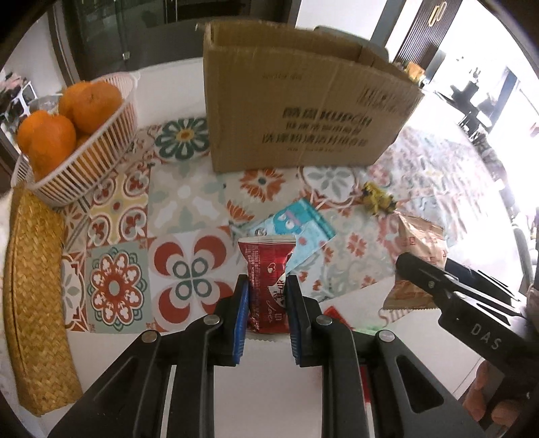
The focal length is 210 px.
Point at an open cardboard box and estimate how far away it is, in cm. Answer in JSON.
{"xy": [296, 111], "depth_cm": 16.7}
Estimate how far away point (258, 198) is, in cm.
23.3
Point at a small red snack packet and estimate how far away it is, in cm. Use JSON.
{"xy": [266, 269], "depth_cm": 11.1}
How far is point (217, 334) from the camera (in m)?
0.074
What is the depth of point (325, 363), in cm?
6.3
